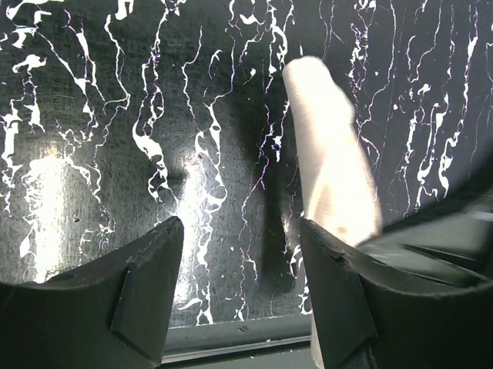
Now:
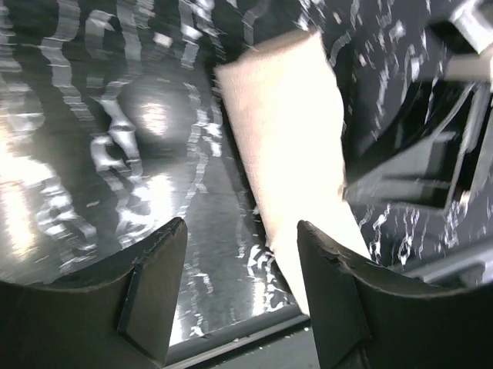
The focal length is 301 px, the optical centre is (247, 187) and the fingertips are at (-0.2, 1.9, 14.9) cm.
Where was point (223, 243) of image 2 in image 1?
[273, 236]
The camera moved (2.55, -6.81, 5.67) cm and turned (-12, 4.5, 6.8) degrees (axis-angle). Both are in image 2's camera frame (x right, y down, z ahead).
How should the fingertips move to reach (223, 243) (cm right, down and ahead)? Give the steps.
Match in image 1: (273, 236)
Lens distortion: small
Without the rotation = (273, 236) rotated by (12, -4.5, -6.8) degrees = (251, 171)
Parallax in y = 171 - 243 = -72 px
Pixels from centre = 171 - 187 = -16 px
Depth = (focal length × move down - pixels from centre × move ahead) / parallax = (301 × (-6.81) - (-16) × 5.67) / (-72) = (-2049.81 - (-90.72)) / (-72) = -1959.09 / (-72) = 27.2 cm
Right of the camera = (x - centre x) × depth / focal length = (223 - 247) × 27.2 / 301 = -2.2 cm
Down from the camera = (y - centre y) × depth / focal length = (243 - 187) × 27.2 / 301 = 5.1 cm
From the fingertips = (right, down, depth) - fingertips = (-2.2, 5.1, 27.2) - (-0.2, 1.9, 14.9) = (-2.0, 3.2, 12.3) cm
Between the fingers? no
